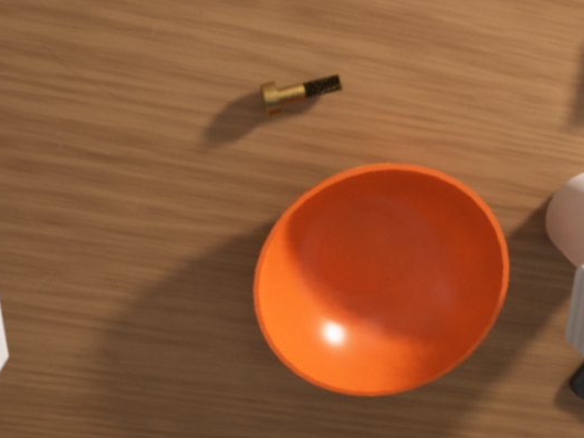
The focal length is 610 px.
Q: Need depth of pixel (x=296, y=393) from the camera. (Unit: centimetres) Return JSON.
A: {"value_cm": 42.4}
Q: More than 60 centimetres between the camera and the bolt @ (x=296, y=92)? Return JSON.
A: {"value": false}
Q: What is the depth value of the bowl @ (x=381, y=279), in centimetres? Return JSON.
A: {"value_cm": 39.6}
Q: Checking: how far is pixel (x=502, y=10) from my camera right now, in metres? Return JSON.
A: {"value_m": 0.351}
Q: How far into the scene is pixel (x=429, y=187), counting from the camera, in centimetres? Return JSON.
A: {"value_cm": 35.5}
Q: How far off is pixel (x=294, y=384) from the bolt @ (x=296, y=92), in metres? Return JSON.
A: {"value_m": 0.201}
